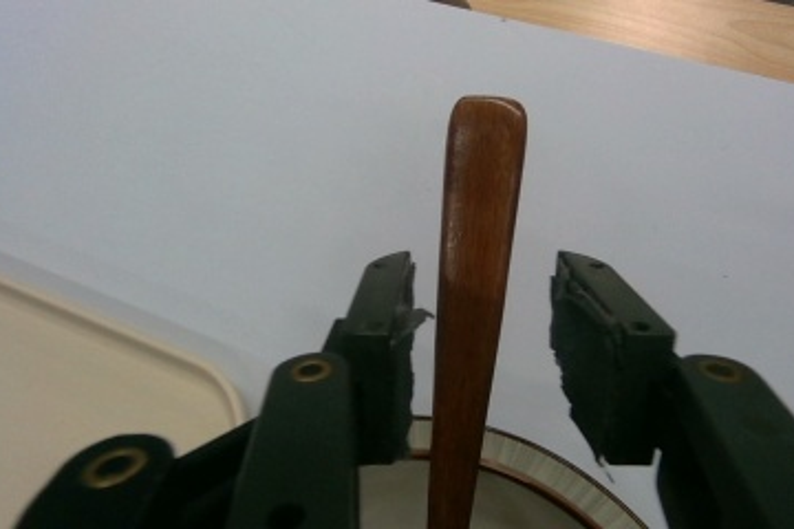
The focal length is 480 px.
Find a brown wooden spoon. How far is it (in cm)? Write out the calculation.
Pixel: (486, 137)
Edge pixels: (437, 310), (500, 316)
Size in pixels = sqrt((500 - 437)**2 + (316 - 310)**2) = 63 px
Actual size ~ 1.1 cm
Depth = focal length * actual size / size in pixels = 480 * 1.1 / 63 = 8.4 cm
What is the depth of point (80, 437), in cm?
17.7
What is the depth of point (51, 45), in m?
0.28
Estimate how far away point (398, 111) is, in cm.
24.9
